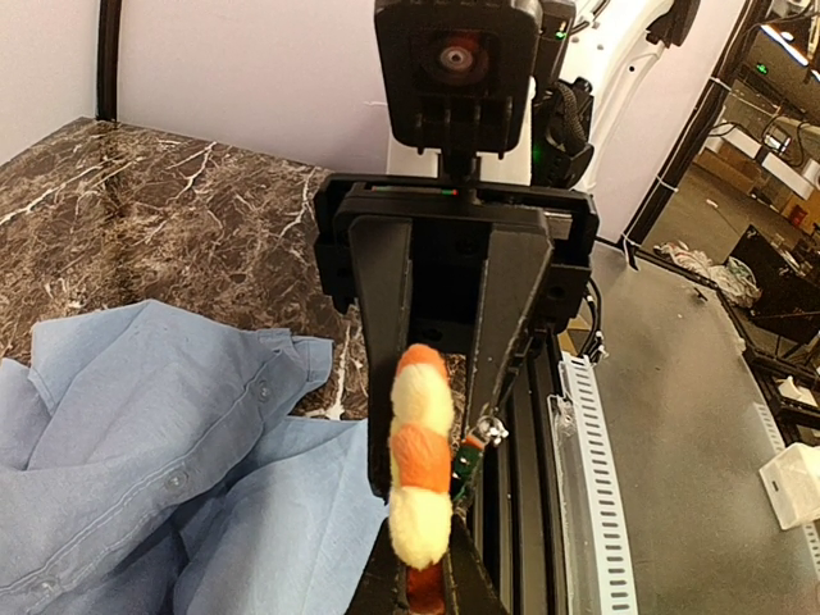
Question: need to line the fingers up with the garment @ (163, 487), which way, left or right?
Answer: left

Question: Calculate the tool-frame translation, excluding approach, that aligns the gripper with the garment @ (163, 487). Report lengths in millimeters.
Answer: 114 to the left, 60 down

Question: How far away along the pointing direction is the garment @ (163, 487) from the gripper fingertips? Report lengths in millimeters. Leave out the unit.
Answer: 59

